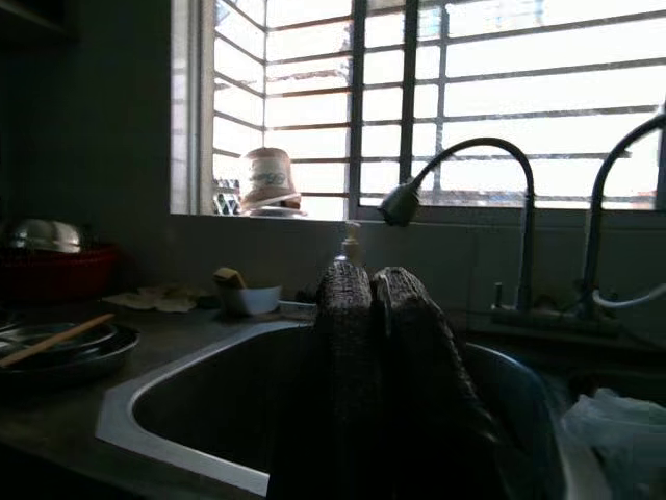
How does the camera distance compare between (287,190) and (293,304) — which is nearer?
(293,304)

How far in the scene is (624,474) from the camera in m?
0.351

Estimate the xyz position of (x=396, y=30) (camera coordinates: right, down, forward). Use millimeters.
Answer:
(132, -437, 867)

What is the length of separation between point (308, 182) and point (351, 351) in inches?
48.32

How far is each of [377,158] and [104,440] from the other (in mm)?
702

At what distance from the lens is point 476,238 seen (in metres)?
0.752

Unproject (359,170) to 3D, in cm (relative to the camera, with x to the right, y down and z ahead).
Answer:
(5.8, -15.8, 91.2)

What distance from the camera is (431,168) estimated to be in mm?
581

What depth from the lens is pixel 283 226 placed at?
89.5 cm

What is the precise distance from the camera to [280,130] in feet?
4.249

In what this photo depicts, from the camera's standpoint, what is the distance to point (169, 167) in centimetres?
100.1

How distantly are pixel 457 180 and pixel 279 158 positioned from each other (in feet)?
1.752

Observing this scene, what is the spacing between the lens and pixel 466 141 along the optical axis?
1.931 feet

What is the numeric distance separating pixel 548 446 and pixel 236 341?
1.437 ft

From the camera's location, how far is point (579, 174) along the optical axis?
2.514 ft

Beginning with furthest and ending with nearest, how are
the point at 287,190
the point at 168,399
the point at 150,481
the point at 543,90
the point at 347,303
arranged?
the point at 287,190 > the point at 543,90 > the point at 168,399 > the point at 150,481 > the point at 347,303

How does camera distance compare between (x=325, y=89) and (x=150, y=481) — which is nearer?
(x=150, y=481)

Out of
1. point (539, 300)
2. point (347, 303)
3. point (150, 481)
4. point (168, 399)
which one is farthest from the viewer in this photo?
point (539, 300)

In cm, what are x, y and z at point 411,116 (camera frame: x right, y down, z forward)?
(15.9, -25.7, 85.2)

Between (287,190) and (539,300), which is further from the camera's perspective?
(287,190)

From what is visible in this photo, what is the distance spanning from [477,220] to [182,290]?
25.85 inches

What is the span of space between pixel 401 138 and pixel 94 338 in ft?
2.116

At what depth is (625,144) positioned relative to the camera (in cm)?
54.7
